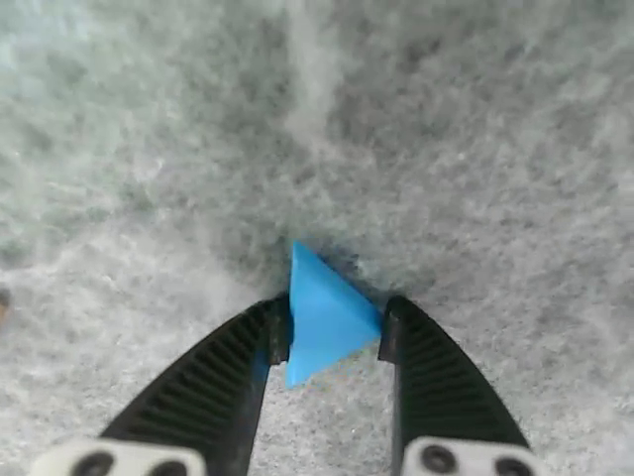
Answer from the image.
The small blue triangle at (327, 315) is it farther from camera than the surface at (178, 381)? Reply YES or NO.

YES

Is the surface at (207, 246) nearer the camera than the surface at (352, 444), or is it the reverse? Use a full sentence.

Looking at the surface at (207, 246) and the surface at (352, 444), the camera sits closer to the surface at (207, 246).

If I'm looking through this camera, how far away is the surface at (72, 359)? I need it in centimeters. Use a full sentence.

The range from the camera to the surface at (72, 359) is 13.5 cm.

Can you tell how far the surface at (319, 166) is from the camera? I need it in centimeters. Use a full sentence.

The distance from the camera to the surface at (319, 166) is 9.7 cm.

